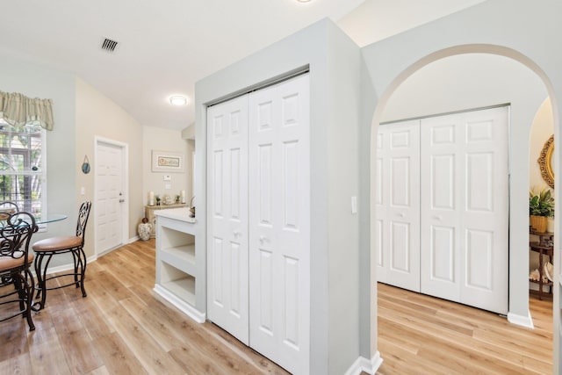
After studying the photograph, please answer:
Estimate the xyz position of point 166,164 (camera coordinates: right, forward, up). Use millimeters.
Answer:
(-2688, 6035, 536)

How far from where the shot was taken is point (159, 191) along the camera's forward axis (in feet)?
19.4

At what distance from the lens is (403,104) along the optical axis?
9.47 feet

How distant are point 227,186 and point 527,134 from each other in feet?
8.61

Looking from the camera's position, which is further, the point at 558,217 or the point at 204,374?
the point at 204,374

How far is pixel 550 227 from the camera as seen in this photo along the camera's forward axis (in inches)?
113

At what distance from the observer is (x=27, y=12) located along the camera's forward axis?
261 cm

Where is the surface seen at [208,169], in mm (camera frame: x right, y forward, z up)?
(-648, 2303, 157)

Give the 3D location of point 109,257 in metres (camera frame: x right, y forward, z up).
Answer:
(-2.88, 4.31, -1.18)

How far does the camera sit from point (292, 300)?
169 cm

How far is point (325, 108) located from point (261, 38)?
7.69 ft

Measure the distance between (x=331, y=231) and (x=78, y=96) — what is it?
4.30 metres

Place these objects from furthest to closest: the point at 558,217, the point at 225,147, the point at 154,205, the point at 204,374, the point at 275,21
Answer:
1. the point at 154,205
2. the point at 275,21
3. the point at 225,147
4. the point at 204,374
5. the point at 558,217

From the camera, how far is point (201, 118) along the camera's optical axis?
2.33 meters

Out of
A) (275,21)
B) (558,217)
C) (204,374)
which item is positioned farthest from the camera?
(275,21)

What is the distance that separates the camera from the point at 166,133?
6.04 meters

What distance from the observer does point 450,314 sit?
2.49 m

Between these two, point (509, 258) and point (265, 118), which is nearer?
point (265, 118)

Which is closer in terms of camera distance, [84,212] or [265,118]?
[265,118]

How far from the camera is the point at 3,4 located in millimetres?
2496

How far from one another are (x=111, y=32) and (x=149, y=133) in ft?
9.90

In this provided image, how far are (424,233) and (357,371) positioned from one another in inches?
68.3

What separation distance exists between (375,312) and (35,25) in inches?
171
